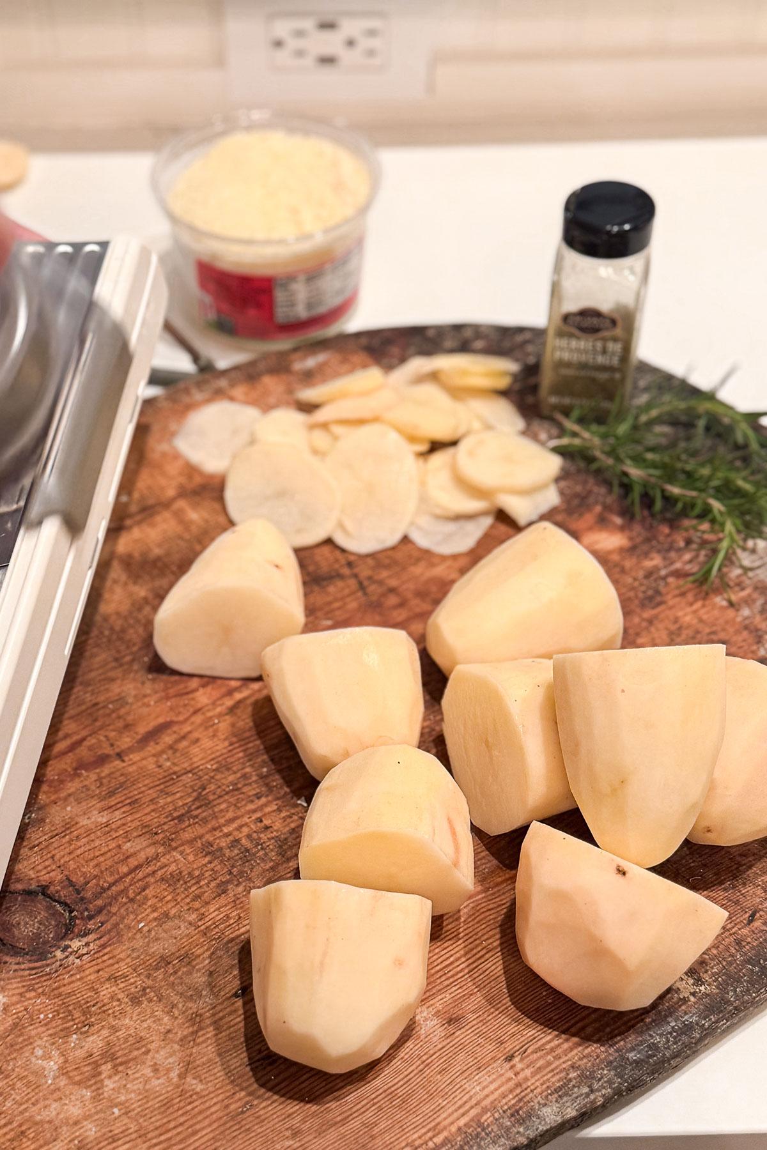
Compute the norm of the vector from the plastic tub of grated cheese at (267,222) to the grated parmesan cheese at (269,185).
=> 2.6 centimetres
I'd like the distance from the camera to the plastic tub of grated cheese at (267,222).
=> 77.0 centimetres
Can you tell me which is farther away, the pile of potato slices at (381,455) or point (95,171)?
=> point (95,171)
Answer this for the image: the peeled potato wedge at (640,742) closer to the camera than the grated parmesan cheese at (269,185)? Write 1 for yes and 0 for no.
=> 1
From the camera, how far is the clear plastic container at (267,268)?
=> 76.5 centimetres
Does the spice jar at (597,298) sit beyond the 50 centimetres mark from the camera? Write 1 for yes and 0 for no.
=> 1
